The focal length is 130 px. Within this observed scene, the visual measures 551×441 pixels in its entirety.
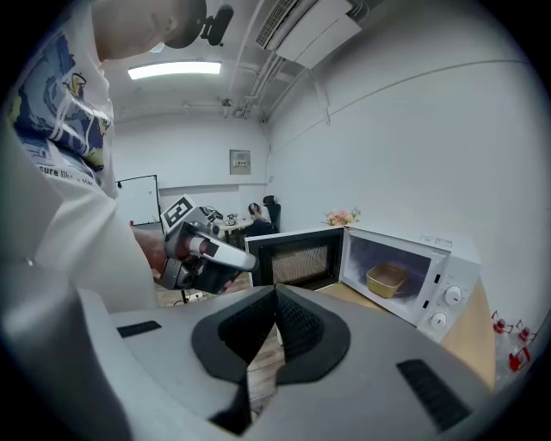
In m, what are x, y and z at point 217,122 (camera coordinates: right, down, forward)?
(-1.237, -2.042, 2.231)

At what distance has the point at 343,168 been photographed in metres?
1.249

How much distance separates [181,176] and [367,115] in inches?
117.22

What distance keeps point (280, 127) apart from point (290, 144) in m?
0.570

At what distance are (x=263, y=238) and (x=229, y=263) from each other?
0.193m

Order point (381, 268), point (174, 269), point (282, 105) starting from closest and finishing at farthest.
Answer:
point (174, 269)
point (381, 268)
point (282, 105)

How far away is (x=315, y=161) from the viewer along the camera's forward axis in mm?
1609

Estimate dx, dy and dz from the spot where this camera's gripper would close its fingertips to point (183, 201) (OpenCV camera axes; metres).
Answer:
(-0.155, -0.086, 0.093)

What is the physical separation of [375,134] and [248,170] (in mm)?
2367

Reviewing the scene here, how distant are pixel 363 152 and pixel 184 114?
3240 mm

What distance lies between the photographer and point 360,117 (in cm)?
94.5

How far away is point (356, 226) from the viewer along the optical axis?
41.2cm

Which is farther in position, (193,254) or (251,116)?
(251,116)

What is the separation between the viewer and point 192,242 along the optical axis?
6.84 inches

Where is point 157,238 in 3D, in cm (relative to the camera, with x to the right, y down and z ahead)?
(-21.2, 3.3, 18.3)

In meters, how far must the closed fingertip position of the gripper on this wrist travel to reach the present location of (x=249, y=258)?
0.065

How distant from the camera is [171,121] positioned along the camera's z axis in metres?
1.829

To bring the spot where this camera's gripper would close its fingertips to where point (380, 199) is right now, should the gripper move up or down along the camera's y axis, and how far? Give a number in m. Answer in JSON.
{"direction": "up", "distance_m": 0.232}

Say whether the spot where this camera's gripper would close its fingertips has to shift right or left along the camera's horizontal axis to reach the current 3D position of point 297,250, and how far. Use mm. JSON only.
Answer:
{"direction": "right", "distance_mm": 72}

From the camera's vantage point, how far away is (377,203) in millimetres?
983

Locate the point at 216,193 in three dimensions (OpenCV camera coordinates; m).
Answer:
(-1.219, -0.541, 2.495)

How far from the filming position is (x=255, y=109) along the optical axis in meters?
2.251

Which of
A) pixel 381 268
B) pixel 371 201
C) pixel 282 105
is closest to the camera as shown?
pixel 381 268

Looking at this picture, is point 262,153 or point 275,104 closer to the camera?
point 275,104

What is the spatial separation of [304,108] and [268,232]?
207.0cm

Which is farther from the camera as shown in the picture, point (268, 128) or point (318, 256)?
point (268, 128)

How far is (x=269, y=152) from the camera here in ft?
9.018
